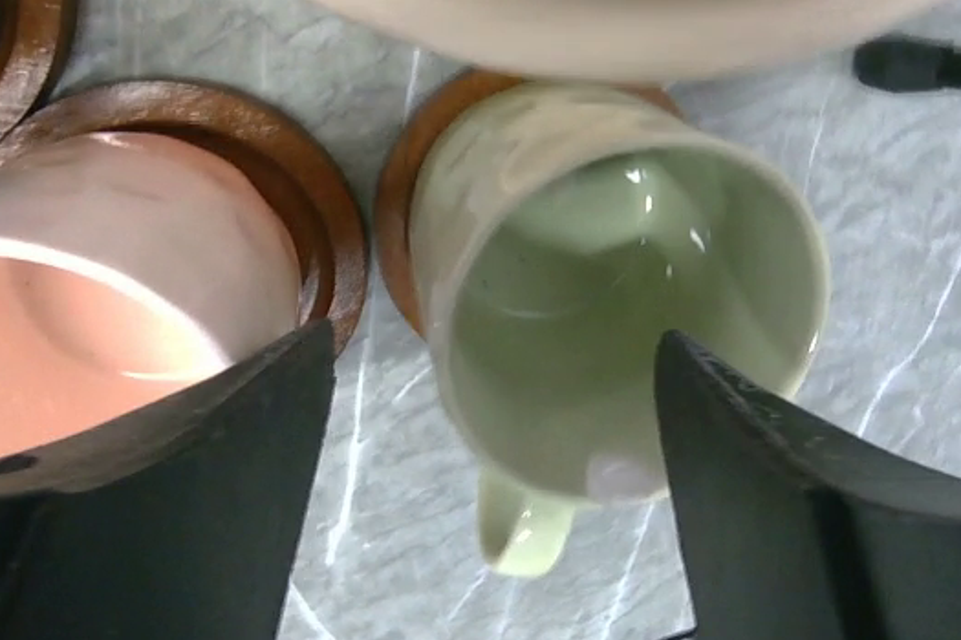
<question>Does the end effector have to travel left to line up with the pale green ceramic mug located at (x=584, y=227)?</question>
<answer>no</answer>
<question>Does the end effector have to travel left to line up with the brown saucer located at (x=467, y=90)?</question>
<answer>yes</answer>
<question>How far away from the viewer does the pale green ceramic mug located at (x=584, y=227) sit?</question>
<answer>23.3 centimetres.</answer>
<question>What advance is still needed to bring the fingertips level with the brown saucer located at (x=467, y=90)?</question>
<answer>8.8 centimetres or so.</answer>
